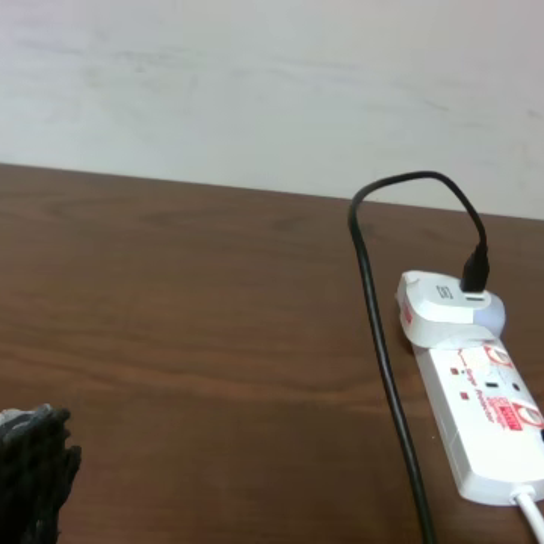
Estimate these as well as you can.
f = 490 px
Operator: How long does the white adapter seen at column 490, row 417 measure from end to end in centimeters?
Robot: 15.7cm
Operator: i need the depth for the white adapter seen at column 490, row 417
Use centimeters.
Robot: 29.9cm
